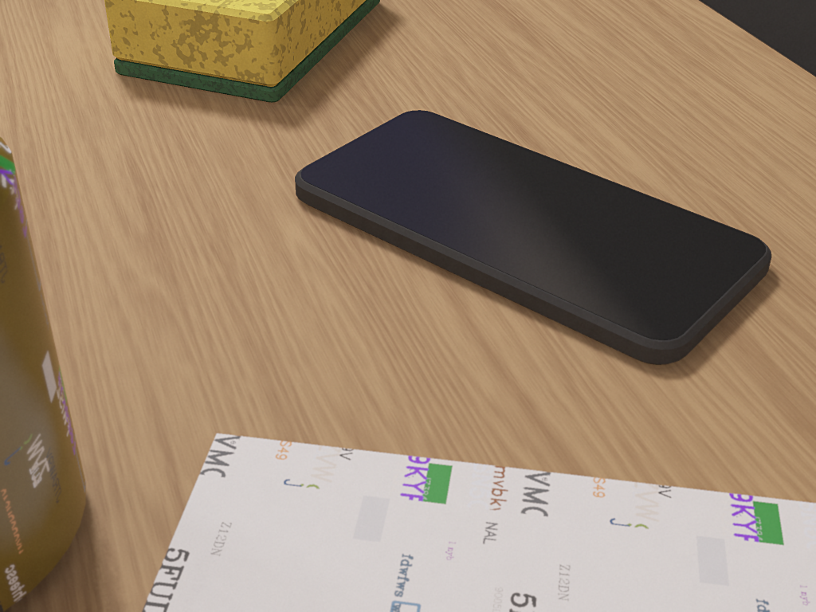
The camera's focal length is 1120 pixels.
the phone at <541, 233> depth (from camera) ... 33.8 centimetres
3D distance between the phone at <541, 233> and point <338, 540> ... 12.8 centimetres
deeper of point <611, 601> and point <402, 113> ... point <402, 113>
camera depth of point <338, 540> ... 25.1 centimetres
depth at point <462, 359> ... 30.2 centimetres
